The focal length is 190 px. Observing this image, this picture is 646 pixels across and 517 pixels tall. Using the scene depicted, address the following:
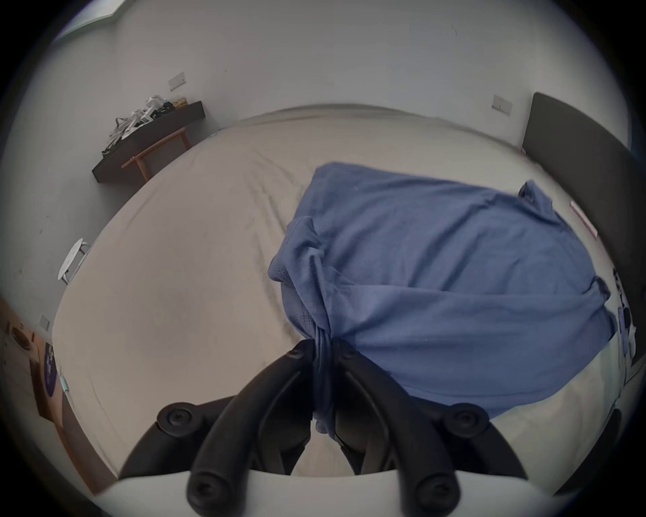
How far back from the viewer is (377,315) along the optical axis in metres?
0.133

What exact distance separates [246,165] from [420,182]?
0.372 m

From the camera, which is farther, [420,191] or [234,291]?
[420,191]

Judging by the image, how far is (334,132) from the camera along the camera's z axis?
51.2 centimetres

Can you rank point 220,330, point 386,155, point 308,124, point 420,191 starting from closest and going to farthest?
1. point 220,330
2. point 420,191
3. point 386,155
4. point 308,124

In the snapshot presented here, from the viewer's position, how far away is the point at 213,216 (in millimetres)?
271

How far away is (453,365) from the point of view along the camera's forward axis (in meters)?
0.113

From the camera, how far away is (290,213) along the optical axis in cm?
25.5

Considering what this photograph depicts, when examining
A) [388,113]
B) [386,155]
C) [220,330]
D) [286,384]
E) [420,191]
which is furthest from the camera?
[388,113]

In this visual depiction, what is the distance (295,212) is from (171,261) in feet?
0.633

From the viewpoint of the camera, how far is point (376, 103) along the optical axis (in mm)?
836

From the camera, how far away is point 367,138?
18.05 inches

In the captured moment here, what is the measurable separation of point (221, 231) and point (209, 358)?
0.172 m

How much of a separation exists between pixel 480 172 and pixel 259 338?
57.9cm

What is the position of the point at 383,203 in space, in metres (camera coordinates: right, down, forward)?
(0.080, -0.075, 0.241)

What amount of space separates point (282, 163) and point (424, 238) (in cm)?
32.2

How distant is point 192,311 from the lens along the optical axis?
16.9 cm

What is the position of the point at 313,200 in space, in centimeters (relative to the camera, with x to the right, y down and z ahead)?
(-1.4, -7.9, 24.8)

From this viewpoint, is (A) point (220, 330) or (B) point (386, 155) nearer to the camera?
(A) point (220, 330)

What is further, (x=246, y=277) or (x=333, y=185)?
(x=333, y=185)

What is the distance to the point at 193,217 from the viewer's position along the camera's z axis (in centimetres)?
27.6

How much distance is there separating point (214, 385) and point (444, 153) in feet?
2.128

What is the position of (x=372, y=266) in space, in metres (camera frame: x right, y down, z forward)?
(0.047, 0.007, 0.178)
